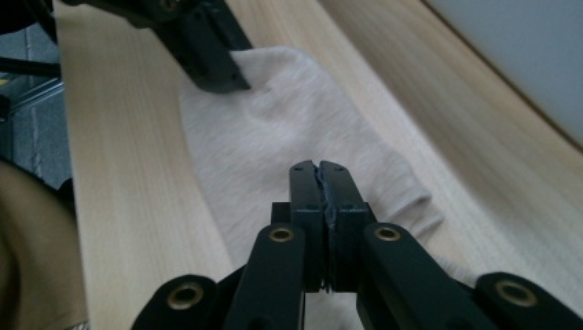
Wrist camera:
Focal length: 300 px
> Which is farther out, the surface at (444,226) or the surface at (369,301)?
The surface at (444,226)
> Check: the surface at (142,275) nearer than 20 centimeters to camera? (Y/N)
Y
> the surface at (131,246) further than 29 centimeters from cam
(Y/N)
N
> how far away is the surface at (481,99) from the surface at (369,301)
12 centimeters
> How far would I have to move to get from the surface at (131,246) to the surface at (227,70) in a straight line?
10 centimeters
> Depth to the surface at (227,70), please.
13 centimeters
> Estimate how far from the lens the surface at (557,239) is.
11 centimeters
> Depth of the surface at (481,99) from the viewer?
14 centimeters
